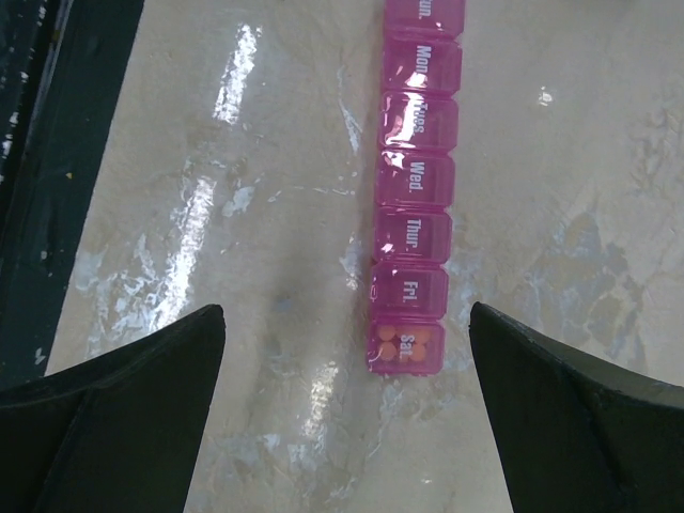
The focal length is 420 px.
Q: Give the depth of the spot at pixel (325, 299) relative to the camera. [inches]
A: It's 9.1 in away.
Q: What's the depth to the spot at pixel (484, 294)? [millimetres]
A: Maybe 241 mm.
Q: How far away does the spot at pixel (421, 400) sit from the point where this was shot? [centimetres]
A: 24.1 cm from the camera.
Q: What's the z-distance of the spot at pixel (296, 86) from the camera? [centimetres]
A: Roughly 22.1 cm from the viewpoint.
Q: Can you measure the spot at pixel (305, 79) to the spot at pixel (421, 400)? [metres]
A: Straight line: 0.188 m.
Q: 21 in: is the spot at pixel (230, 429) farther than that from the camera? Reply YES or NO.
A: NO
